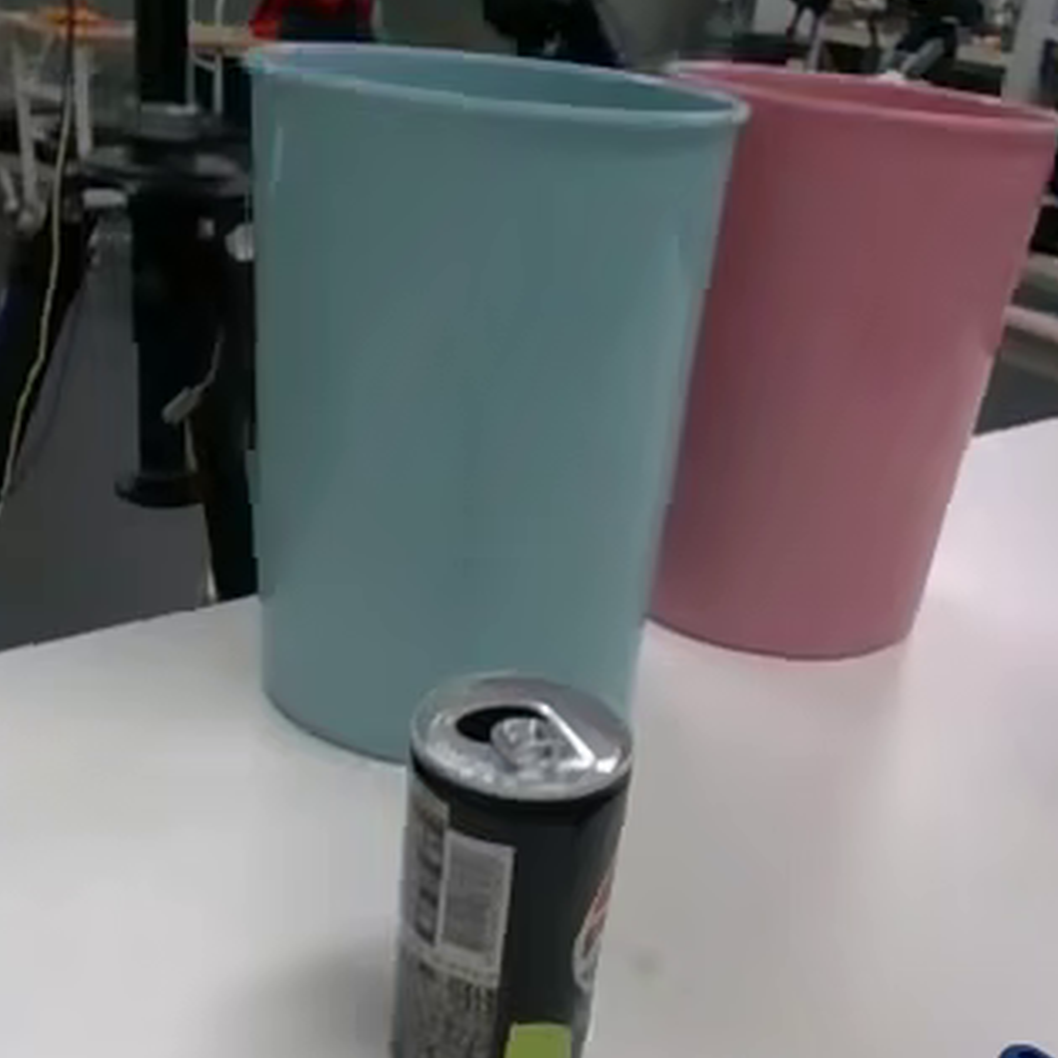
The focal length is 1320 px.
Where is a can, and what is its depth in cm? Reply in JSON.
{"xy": [515, 895], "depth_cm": 29.9}
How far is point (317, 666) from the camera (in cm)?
47.1
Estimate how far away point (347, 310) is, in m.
0.40
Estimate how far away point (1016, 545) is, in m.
0.73
